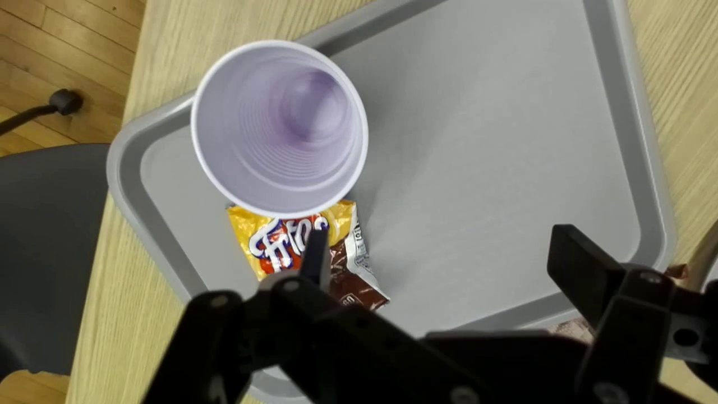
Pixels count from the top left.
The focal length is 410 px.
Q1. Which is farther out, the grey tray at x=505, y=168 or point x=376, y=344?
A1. The grey tray at x=505, y=168 is further away.

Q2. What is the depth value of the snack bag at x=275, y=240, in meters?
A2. Somewhere near 0.343 m.

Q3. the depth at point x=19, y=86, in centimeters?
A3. Point x=19, y=86 sits about 106.0 cm away.

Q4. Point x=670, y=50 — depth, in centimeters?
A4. 30.3 cm, roughly.

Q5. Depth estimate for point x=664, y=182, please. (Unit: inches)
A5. It's roughly 12.5 in from the lens.

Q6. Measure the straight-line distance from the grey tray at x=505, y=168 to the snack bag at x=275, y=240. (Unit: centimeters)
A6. Approximately 19.9 cm.

